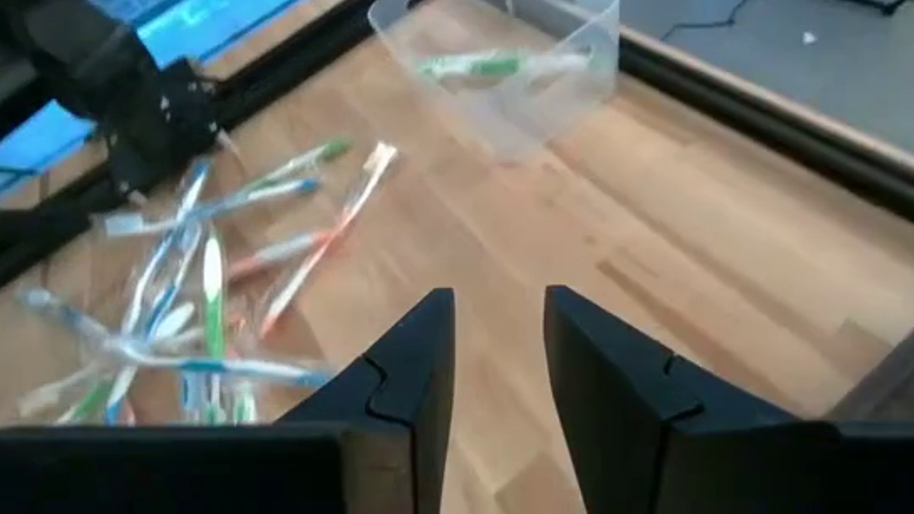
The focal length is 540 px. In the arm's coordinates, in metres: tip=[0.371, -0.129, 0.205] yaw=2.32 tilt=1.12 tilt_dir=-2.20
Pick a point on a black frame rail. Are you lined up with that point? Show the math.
Black frame rail: pixel (883, 179)
Going straight down, the gripper lands: below the picture
Offset right in the picture ≈ 0.175 m
Offset up in the picture ≈ 0.160 m
Picture right, in the arm's axes = (cos(yaw), sin(yaw)) = (cos(2.32), sin(2.32)) = (-0.681, 0.732)
Picture up, in the arm's axes = (-sin(yaw), cos(yaw)) = (-0.732, -0.681)
Move = offset right * picture right + offset up * picture up = 0.175 * (-0.681, 0.732) + 0.160 * (-0.732, -0.681) = (-0.236, 0.019) m
Goal = tip + move = (0.371, -0.129) + (-0.236, 0.019) = (0.135, -0.110) m
Distance to move = sqrt((-0.236)^2 + 0.019^2) = 0.237 m
Lined up (within 0.02 m)? 0.237 >= 0.02, so no
